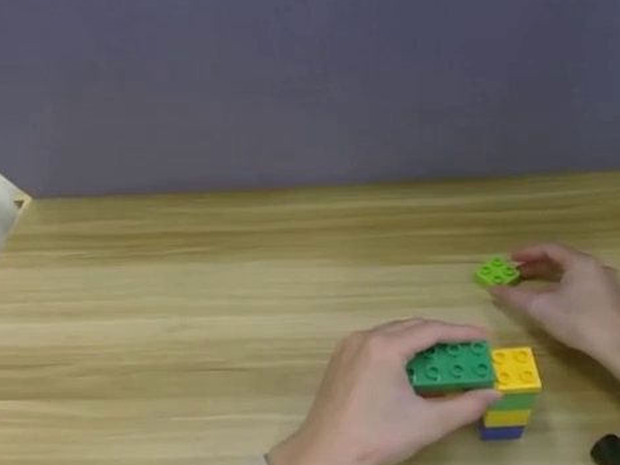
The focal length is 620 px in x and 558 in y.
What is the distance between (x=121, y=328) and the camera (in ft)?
2.079

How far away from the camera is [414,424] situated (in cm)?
38.8

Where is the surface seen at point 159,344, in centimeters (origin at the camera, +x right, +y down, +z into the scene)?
(-14.6, 12.1, 62.0)

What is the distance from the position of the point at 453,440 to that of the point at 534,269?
0.195m

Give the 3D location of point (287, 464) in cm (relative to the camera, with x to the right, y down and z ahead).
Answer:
(-1.3, 15.8, 39.1)

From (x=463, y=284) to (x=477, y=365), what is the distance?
0.682 ft

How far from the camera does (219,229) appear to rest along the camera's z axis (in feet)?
2.334

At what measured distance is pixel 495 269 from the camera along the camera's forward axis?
0.605 m

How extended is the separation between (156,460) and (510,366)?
31.7cm

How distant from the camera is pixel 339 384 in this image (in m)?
0.401

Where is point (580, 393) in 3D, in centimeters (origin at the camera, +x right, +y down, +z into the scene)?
(23.6, 15.5, 54.3)

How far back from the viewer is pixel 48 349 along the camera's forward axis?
631 millimetres

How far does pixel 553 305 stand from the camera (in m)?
0.517

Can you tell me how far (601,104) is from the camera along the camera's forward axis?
2.495ft

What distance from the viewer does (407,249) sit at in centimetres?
65.2
